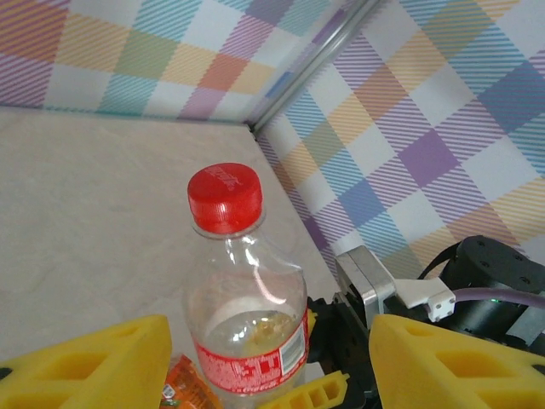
Operator: What depth would a depth sensor at the camera report for the spot at pixel <490, 89>? Round it. Reply in plain English.
Robot: The camera is 59 centimeters from the spot at pixel <490, 89>.
Operator: Is the spot at pixel <74, 79> located more distant from the camera compared to the spot at pixel <81, 313>?
Robot: yes
Operator: Depth reading at the spot at pixel <427, 64>? Round it. Reply in plain English.
Robot: About 65 centimeters from the camera.
Operator: What distance is the spot at pixel <188, 152> from the camera at? Round it. Reply in plain English.
Robot: Around 69 centimeters.
Operator: Could you check if the spot at pixel <526, 68> is closer to the camera than 100 centimeters?
Robot: yes
